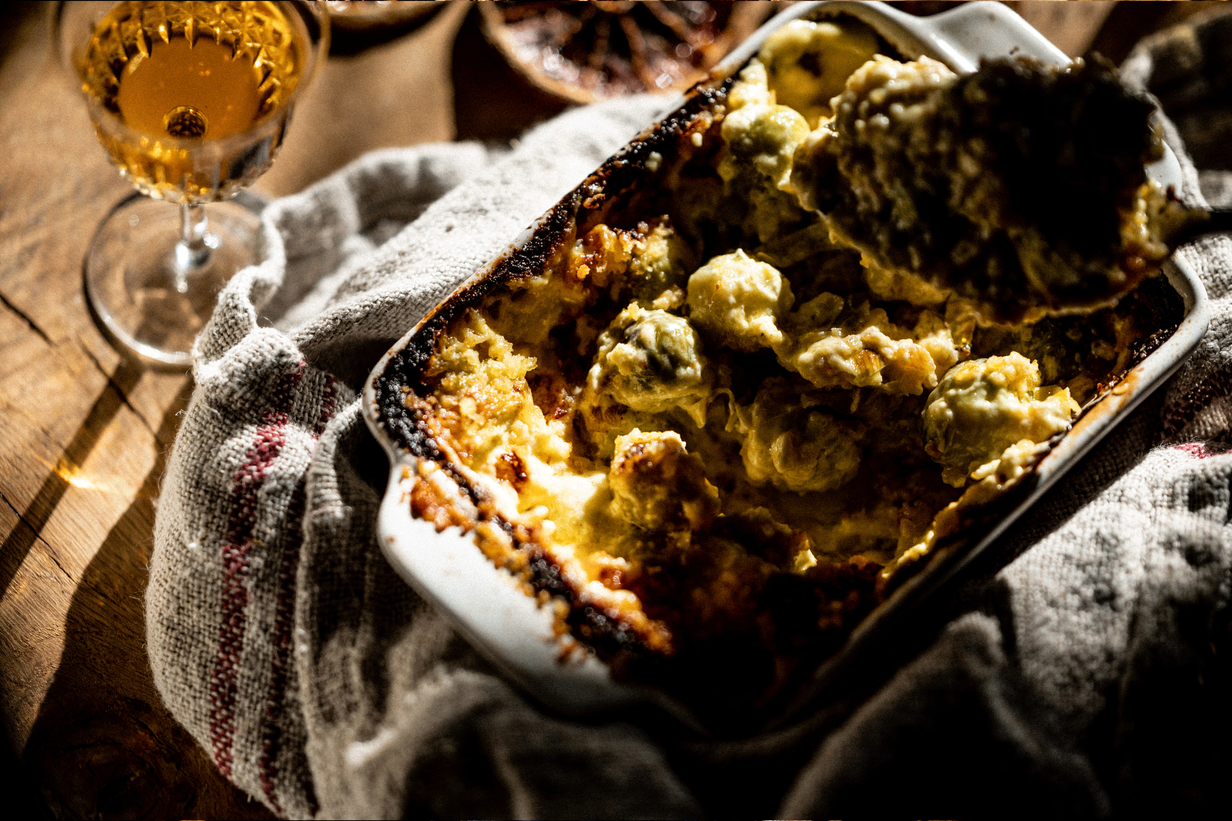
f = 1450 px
Can you tell whether the glass foot base at column 154, row 278 is broader than 0.04 m? yes
What width must the gripper clear to close on the glass stem at column 191, row 244 (m)? approximately 0.011 m
